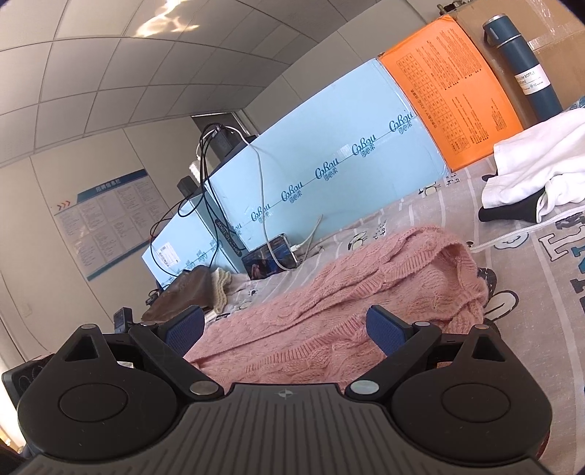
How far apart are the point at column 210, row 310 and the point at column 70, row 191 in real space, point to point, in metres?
approx 2.32 m

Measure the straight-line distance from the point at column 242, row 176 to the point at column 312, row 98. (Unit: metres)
Close to 0.22 m.

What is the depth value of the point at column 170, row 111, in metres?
The point at column 170, row 111 sits about 2.97 m away.

